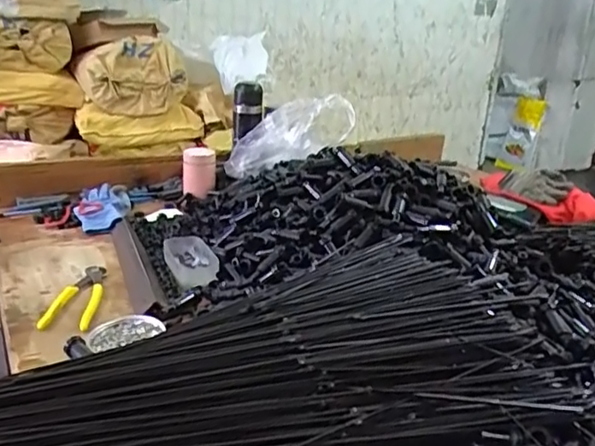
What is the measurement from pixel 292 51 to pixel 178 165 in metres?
1.734

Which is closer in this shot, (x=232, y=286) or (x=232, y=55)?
(x=232, y=286)

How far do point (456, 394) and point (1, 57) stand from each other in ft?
7.191

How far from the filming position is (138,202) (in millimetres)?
1143

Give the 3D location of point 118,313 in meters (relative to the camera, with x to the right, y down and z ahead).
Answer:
(-0.243, 0.123, 0.787)

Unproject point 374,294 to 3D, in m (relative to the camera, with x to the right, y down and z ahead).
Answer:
(0.079, 0.074, 0.599)

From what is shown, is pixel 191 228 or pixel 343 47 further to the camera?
pixel 343 47

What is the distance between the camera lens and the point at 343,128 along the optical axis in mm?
1075

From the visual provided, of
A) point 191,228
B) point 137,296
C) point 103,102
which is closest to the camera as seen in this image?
point 137,296

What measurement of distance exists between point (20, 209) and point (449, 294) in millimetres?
818

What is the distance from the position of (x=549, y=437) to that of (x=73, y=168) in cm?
93.7

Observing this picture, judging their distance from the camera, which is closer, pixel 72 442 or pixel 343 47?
pixel 72 442

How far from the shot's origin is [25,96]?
81.24 inches

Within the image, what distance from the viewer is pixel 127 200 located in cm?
109.4

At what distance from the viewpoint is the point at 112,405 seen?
0.476 metres

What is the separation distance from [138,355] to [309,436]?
0.164 m

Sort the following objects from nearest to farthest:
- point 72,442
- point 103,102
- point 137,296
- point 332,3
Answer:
point 72,442, point 137,296, point 103,102, point 332,3

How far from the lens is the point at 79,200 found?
3.516 ft

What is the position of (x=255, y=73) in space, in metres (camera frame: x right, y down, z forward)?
(-0.160, -0.563, 2.183)

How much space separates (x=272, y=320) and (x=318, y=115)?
1.959 feet

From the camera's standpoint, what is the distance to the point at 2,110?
6.799 ft

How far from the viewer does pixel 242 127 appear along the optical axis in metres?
1.167

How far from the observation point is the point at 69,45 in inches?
81.24
